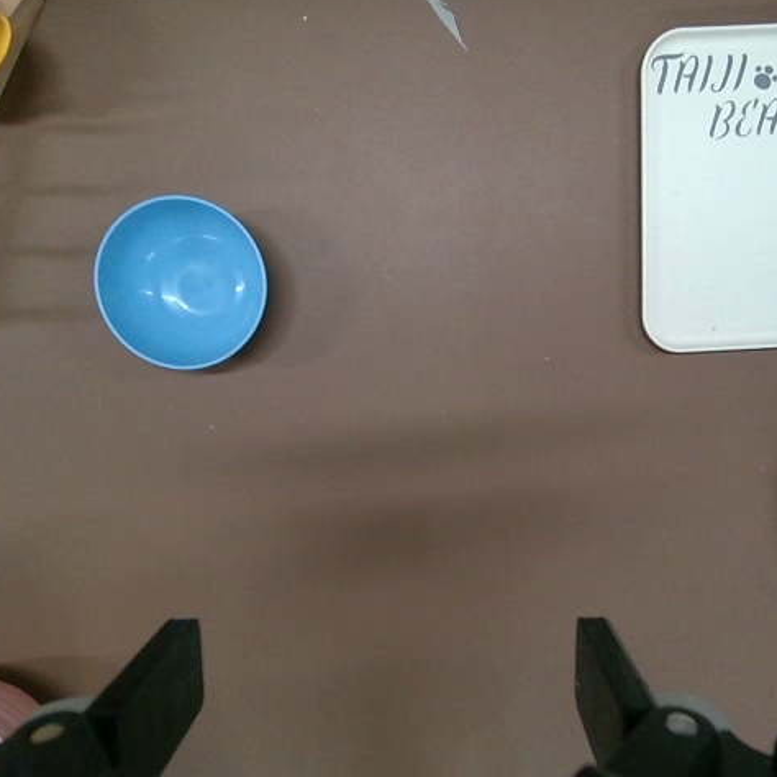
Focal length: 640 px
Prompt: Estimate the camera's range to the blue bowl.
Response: 529 millimeters

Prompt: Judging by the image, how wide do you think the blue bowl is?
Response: 132 millimeters

